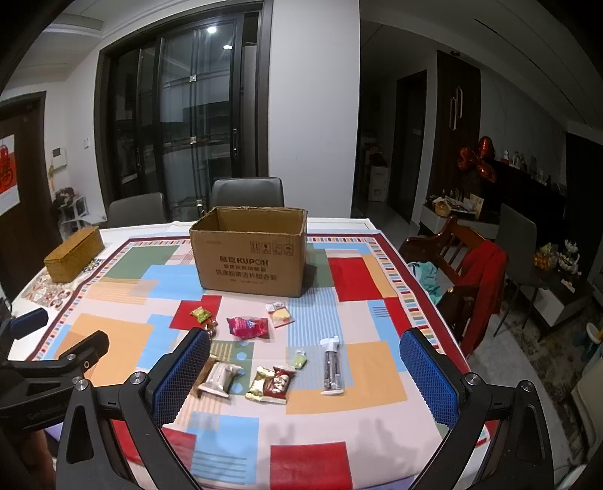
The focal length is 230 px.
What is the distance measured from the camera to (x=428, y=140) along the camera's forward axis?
215.9cm

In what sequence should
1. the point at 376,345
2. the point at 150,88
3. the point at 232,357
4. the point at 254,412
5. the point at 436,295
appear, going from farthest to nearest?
the point at 150,88, the point at 436,295, the point at 376,345, the point at 232,357, the point at 254,412

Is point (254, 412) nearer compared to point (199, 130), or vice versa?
point (254, 412)

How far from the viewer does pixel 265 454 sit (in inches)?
8.52

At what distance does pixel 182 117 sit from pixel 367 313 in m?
1.79

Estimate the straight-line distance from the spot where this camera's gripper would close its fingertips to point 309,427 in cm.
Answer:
22.8

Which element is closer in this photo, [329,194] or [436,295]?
[436,295]

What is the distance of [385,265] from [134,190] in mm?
2326

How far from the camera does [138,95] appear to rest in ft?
3.80

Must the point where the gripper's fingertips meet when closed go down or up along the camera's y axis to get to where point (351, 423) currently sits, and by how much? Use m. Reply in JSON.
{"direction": "down", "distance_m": 0.189}

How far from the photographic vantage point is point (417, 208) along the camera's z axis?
2.62 meters

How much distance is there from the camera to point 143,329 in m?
0.38

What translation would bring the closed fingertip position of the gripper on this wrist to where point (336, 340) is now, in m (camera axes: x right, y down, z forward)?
(0.052, 0.100, 0.245)

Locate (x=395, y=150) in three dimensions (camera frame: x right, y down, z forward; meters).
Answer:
(1.378, -1.664, 3.066)

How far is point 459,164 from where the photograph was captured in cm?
203.7

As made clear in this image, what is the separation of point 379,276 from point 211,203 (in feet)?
3.00

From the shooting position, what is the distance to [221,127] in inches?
55.15

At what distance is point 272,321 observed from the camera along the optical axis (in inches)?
16.90

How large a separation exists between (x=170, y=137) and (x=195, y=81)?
1.542 ft

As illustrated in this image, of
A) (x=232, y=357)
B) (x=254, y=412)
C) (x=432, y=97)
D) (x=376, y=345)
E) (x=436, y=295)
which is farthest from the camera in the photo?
(x=432, y=97)

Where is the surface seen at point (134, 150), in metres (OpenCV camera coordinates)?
(-1.428, -0.914, 1.405)

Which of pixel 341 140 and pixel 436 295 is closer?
pixel 436 295

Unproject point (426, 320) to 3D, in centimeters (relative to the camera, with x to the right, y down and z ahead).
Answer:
(25.3, 12.7, 42.6)

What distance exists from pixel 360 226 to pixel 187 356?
82.9 cm

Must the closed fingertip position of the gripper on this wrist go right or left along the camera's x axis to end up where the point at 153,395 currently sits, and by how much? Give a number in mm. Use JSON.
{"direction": "left", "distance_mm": 52}

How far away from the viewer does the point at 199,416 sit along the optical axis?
0.25 metres

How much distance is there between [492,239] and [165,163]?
11.480 ft
